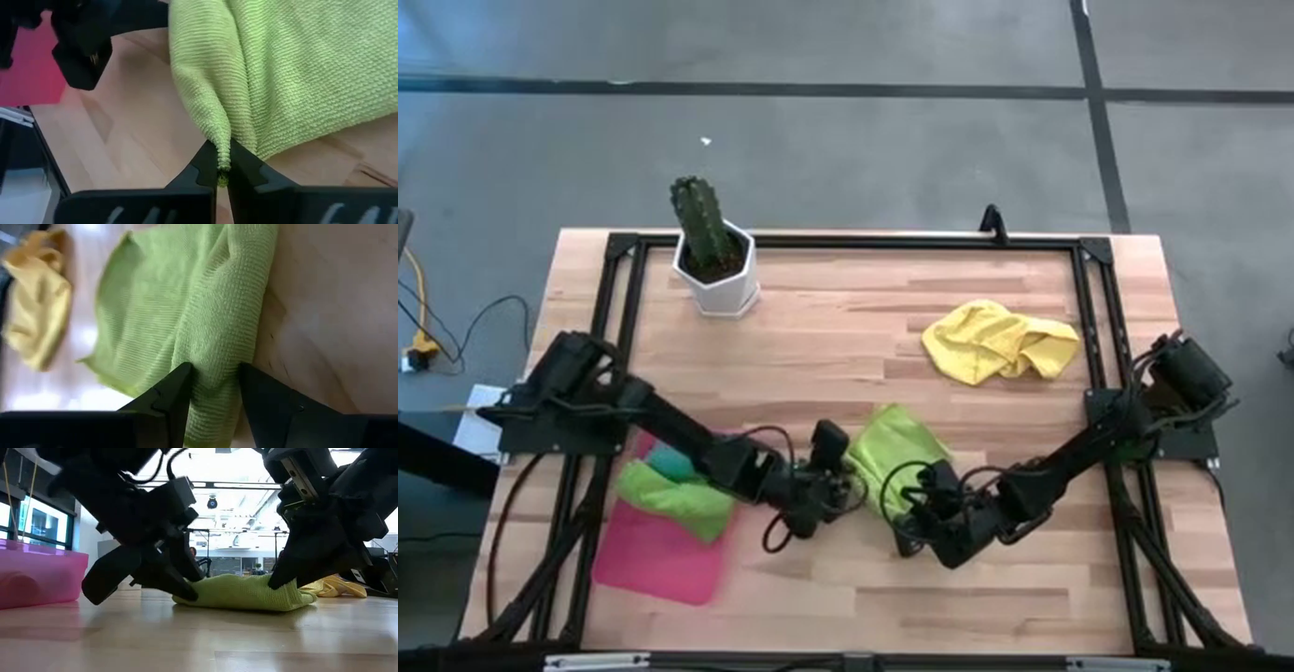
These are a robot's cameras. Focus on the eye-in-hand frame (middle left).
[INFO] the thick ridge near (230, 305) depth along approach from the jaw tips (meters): 0.009
